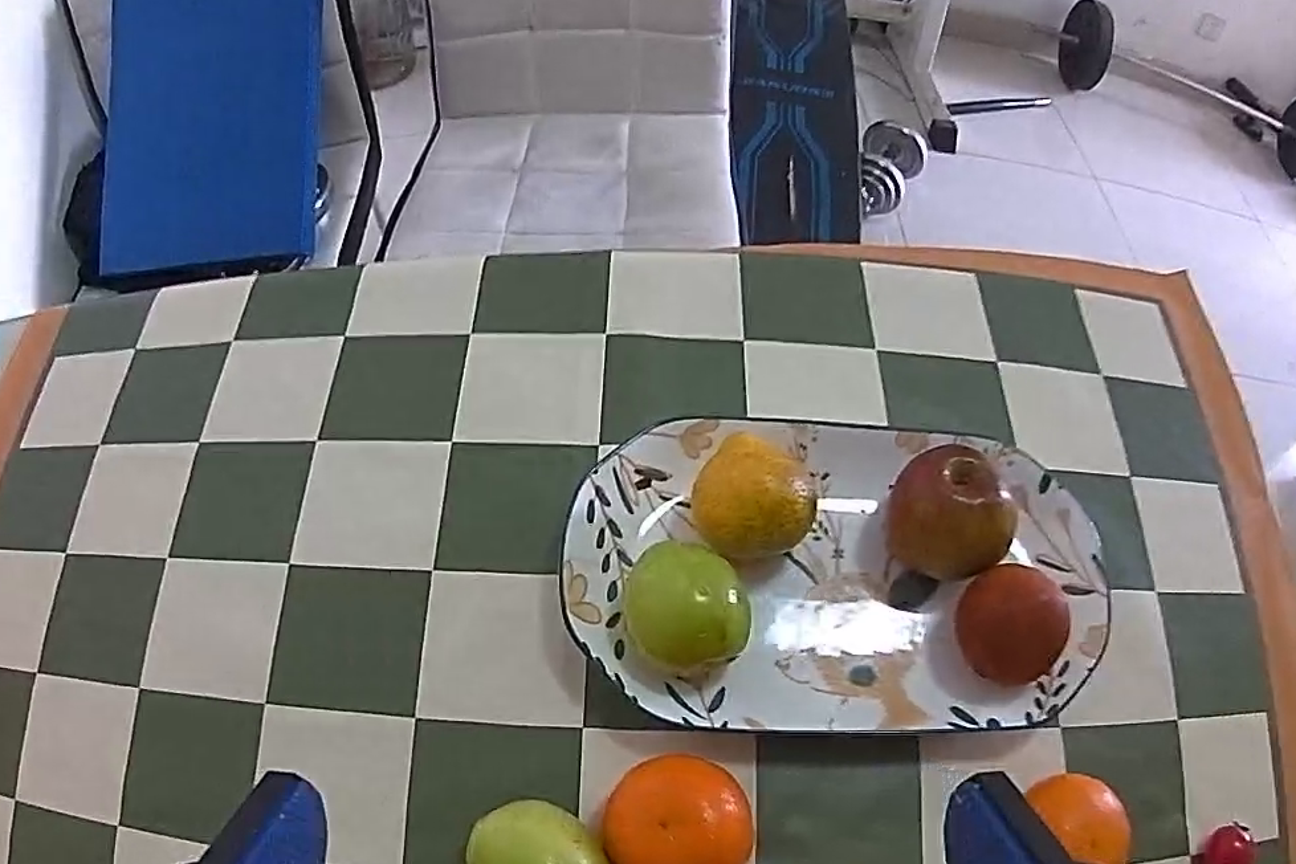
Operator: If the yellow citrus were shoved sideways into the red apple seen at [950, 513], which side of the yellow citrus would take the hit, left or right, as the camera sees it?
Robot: right
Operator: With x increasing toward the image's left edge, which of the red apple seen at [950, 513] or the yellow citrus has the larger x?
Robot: the yellow citrus
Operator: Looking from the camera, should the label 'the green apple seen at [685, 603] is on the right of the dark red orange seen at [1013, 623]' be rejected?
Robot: yes
